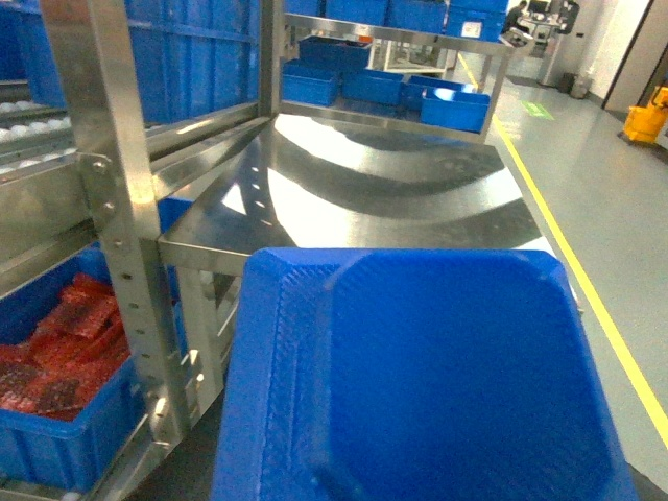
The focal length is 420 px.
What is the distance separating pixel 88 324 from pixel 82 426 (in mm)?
357

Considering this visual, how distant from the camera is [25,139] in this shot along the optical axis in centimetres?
63.9

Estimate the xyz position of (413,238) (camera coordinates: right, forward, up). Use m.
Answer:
(0.102, 0.624, 0.033)

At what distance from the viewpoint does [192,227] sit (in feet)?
1.890

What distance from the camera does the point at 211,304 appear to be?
2.051ft

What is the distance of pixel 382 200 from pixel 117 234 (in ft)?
1.330

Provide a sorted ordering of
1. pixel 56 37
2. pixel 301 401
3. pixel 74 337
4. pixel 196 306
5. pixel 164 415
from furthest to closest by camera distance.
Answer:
pixel 74 337 > pixel 164 415 > pixel 196 306 > pixel 56 37 > pixel 301 401

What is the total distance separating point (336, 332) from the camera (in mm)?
67

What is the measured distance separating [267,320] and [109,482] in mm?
808

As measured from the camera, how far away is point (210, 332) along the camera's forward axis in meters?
0.648

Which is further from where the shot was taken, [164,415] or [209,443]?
[164,415]

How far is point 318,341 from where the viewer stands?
0.067 metres

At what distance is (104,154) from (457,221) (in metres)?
0.497

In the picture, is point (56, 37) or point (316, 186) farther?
point (316, 186)

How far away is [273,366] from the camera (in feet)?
0.226

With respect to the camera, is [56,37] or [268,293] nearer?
[268,293]

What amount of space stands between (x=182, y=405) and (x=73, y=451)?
16.1 centimetres

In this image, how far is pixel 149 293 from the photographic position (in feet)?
1.798

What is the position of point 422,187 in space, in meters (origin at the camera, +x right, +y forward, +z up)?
(0.144, 0.783, 0.137)

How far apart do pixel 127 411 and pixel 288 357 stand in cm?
80.1

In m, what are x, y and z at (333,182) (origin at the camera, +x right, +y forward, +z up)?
(-0.019, 0.763, 0.143)

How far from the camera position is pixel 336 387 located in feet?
0.204

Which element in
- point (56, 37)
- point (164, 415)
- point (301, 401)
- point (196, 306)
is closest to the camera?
point (301, 401)
